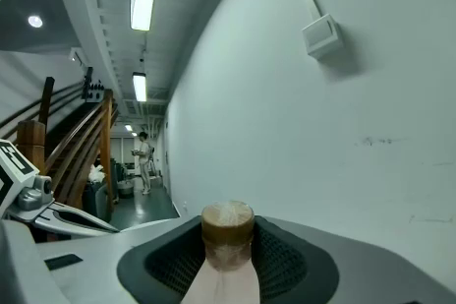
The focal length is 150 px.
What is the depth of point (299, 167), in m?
0.413
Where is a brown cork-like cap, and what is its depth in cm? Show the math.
Location: (226, 221)
Edge pixels: (201, 223), (254, 223)
Apparent span = 254 - 201 = 53 px
True span ≈ 3.2 cm
Distance = focal length * true span / apparent span = 150 * 3.2 / 53 = 9.1 cm
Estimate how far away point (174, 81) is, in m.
2.715
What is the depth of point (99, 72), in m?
2.008
